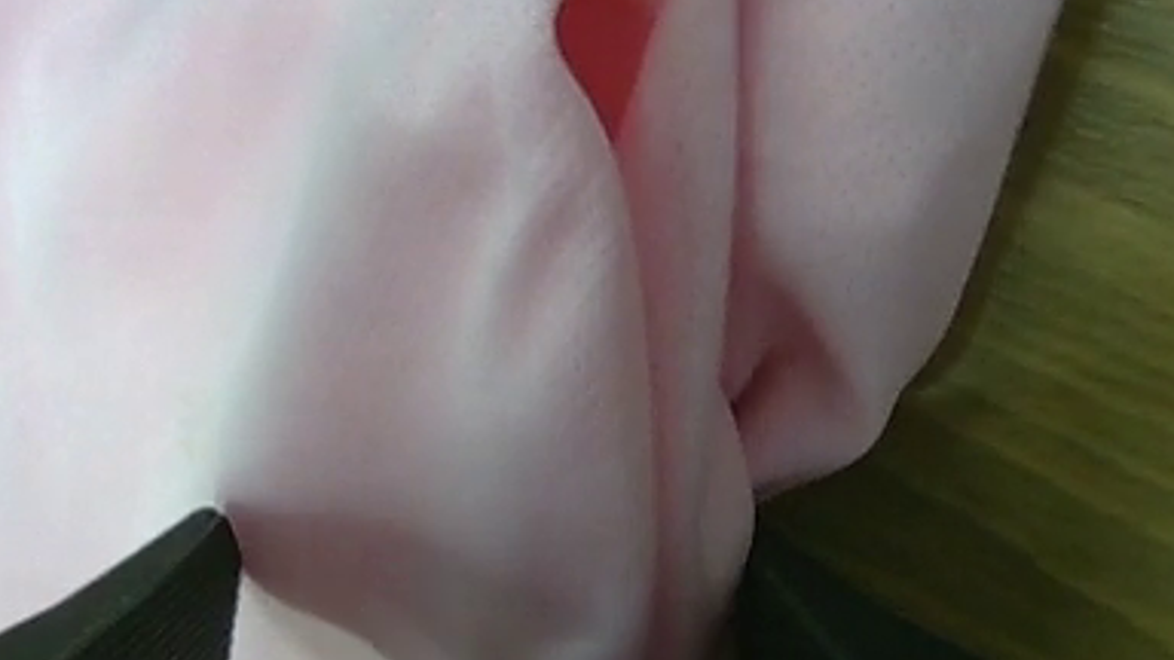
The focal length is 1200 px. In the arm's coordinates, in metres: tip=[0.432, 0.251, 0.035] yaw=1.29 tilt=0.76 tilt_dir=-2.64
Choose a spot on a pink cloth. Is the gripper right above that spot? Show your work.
Pink cloth: at (457, 166)
Spot straight below the gripper: (467, 531)
Error right in the picture ≈ 0.011 m
Error up in the picture ≈ 0.049 m
Picture right, in the arm's axes = (cos(yaw), sin(yaw)) = (cos(1.29), sin(1.29)) = (0.277, 0.961)
Picture up, in the arm's axes = (-sin(yaw), cos(yaw)) = (-0.961, 0.277)
Move = error right * picture right + error up * picture up = 0.011 * (0.277, 0.961) + 0.049 * (-0.961, 0.277) = (-0.044, 0.024) m
Goal = tip + move = (0.432, 0.251) + (-0.044, 0.024) = (0.388, 0.275) m
Length of the move = sqrt((-0.044)^2 + 0.024^2) = 0.050 m
Lined up (within 0.02 m)? 0.050 >= 0.02, so no
